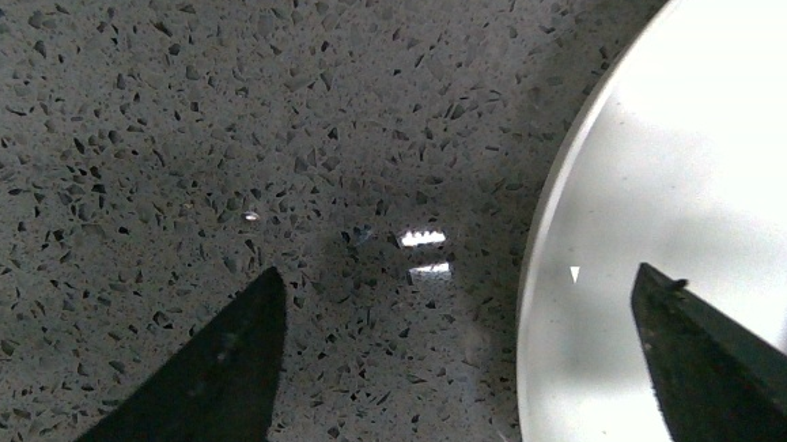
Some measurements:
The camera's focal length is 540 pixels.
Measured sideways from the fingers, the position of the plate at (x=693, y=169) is 2.2 inches right.
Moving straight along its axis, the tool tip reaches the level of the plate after 1.1 inches.
